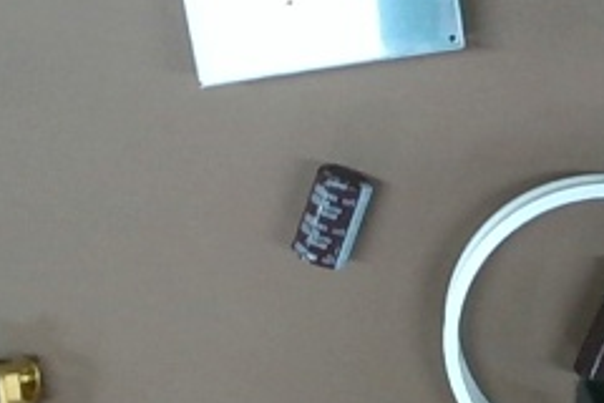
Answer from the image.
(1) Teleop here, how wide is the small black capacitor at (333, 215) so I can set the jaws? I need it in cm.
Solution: Close to 3.0 cm.
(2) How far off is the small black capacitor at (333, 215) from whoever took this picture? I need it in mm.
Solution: Roughly 487 mm.
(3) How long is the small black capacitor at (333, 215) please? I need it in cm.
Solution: Around 5.2 cm, longest side.
